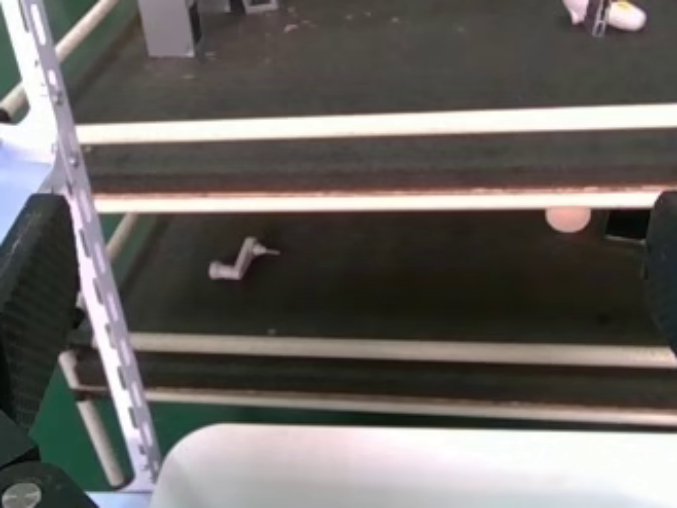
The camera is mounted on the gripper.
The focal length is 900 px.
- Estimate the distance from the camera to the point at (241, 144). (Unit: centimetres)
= 125
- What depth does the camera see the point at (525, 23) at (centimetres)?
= 143
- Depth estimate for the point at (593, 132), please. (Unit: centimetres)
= 113
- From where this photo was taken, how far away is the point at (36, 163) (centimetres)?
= 66
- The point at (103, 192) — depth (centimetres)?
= 127
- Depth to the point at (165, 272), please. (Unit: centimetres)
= 164
